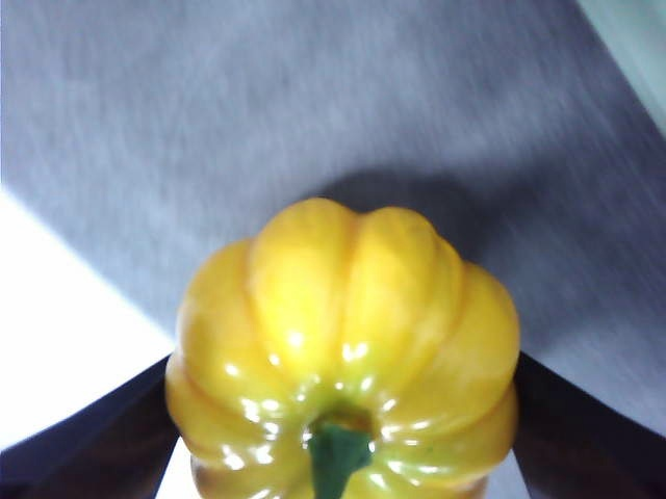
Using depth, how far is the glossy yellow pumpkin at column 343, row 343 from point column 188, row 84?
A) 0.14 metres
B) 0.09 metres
B)
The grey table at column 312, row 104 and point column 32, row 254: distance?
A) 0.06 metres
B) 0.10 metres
B)
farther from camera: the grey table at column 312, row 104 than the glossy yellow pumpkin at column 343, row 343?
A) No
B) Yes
B)
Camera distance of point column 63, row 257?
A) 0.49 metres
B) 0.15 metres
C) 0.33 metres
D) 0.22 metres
B)
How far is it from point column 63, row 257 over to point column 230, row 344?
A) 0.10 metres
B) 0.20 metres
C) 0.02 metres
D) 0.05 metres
A)
